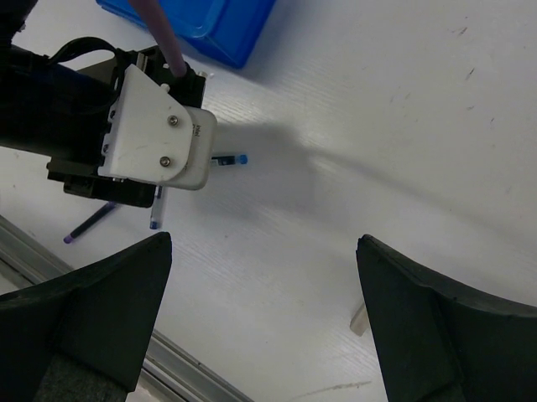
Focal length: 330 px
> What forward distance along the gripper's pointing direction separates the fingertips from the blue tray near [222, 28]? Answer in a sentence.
The approach depth from the fingertips to the blue tray is about 0.198 m.
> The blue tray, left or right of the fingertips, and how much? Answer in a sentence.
The TCP must translate sideways to align with the blue tray, by 0.039 m to the left.
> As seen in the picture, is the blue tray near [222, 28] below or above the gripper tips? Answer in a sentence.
In the picture, the blue tray near [222, 28] is above the gripper tips.
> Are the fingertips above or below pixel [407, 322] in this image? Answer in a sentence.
In the image, the fingertips are above pixel [407, 322].
